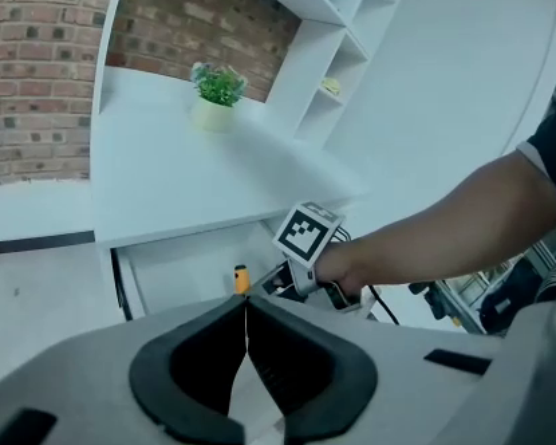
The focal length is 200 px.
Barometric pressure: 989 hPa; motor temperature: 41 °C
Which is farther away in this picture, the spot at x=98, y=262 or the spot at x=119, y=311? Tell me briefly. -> The spot at x=98, y=262, by depth.
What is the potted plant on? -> The potted plant is on the white desk.
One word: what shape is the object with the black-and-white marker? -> Cube
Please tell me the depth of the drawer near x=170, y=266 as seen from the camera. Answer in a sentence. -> The drawer near x=170, y=266 sits about 0.395 metres away.
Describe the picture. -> A gripper holds an orange-tipped object near an open white drawer, while a person's arm reaches in beside a cube bearing a black-and-white marker, with a potted plant on the desk and a brick wall behind.
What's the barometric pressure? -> 989 hPa
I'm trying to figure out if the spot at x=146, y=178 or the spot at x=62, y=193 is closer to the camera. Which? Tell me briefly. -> Looks like the spot at x=146, y=178.
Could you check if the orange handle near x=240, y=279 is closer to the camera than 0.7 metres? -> yes
